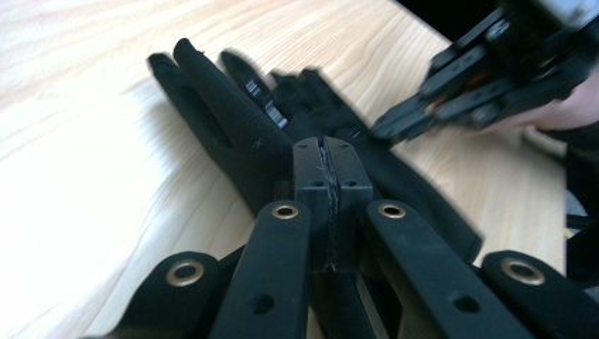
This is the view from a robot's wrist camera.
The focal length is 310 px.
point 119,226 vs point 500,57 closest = point 119,226
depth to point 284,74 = 9.2 inches
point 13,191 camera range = 5.7 inches
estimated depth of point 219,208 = 6.9 inches
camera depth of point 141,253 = 5.9 inches
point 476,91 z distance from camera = 8.0 inches
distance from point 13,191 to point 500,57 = 11.3 inches
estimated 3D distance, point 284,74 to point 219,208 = 4.6 inches
